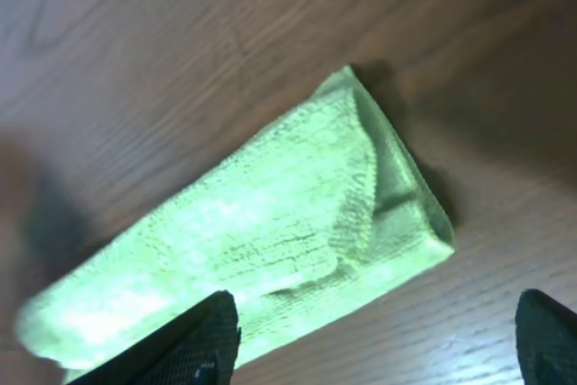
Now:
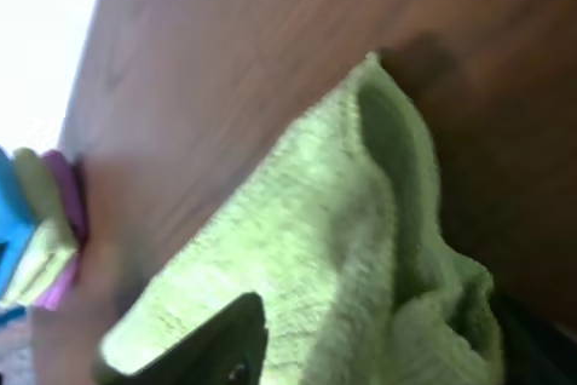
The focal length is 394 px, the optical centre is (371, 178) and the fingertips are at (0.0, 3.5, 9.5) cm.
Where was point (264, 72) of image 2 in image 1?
[245, 60]
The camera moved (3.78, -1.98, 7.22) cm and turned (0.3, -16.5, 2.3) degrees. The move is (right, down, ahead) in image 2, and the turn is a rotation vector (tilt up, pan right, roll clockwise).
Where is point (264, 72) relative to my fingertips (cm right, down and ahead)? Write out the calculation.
In image 1: (245, 60)
Lens distortion: small
With the camera's turn undone = (245, 60) rotated by (-0.3, 16.5, -2.3) degrees = (358, 71)
Shift in x = 358 - 264 = 94 px
Pixels from centre = 358 - 371 = -13 px
Depth = (focal length · move right - pixels from centre · move ahead) / shift = (394 · 3.78 - (-13) · 7.22) / 94 = (1489.32 - (-93.86)) / 94 = 1583.18 / 94 = 16.8 cm
Right of the camera = (x - centre x) · depth / focal length = (264 - 371) · 16.8 / 394 = -4.6 cm
Down from the camera = (y - centre y) · depth / focal length = (72 - 178) · 16.8 / 394 = -4.5 cm
From the fingertips = (right, down, depth) - fingertips = (-4.6, -4.5, 16.8) - (0.0, 3.5, 9.5) = (-4.6, -8.0, 7.3) cm
Between the fingers? no
